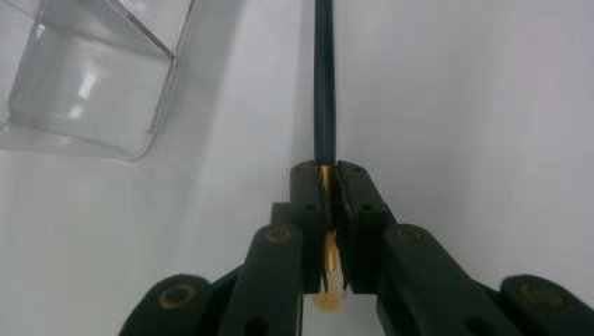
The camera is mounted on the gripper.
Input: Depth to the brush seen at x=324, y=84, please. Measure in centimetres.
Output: The brush seen at x=324, y=84 sits about 10.8 cm away.
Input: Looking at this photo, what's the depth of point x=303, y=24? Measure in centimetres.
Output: I'd say 12.1 cm.
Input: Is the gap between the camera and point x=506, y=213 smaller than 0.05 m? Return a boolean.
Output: false
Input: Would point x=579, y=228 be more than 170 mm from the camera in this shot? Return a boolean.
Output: false
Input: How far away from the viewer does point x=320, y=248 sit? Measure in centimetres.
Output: Point x=320, y=248 sits about 7.6 cm away.
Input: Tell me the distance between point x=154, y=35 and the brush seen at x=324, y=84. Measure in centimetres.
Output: Looks like 7.0 cm.
